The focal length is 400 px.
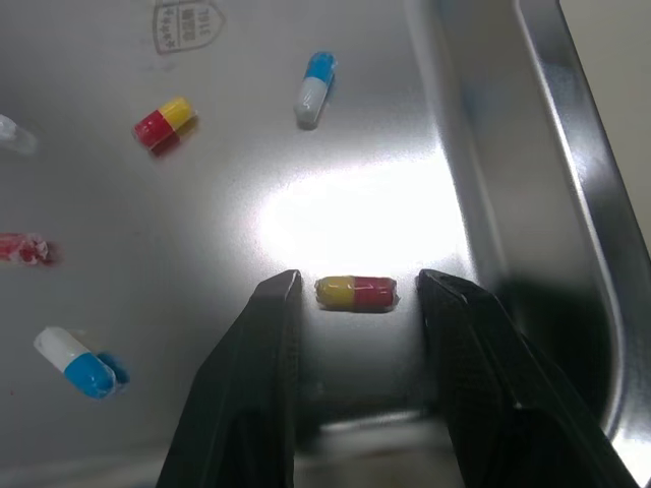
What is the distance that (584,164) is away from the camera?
0.281 feet

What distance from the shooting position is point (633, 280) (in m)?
0.079

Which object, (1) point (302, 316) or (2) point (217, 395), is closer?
(2) point (217, 395)

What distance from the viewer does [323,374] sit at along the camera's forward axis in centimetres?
10.2

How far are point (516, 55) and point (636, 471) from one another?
3.62 inches

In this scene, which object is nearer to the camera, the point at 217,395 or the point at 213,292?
the point at 217,395

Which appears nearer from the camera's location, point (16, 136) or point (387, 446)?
point (387, 446)

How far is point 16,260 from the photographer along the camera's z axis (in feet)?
0.376

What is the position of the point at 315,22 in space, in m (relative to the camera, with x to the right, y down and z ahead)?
(-0.004, -0.072, 0.128)

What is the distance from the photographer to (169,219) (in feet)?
0.376

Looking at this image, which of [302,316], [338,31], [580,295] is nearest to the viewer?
[580,295]

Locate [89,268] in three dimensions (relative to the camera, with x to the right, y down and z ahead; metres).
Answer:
(-0.068, 0.007, 0.113)

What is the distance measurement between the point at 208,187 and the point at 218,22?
5.9cm

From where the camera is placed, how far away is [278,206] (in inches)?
4.44

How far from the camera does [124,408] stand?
0.104 m

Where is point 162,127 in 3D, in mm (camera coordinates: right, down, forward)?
(-48, -34, 114)

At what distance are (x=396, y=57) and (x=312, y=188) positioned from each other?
4.9 centimetres

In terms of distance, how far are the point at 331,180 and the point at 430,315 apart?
4.6cm

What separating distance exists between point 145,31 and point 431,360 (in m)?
0.137

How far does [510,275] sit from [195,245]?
0.274ft

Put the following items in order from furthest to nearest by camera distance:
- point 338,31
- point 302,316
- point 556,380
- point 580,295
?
point 338,31 → point 302,316 → point 580,295 → point 556,380

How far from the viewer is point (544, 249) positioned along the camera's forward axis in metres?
0.090

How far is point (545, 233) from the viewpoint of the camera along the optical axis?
0.090 m
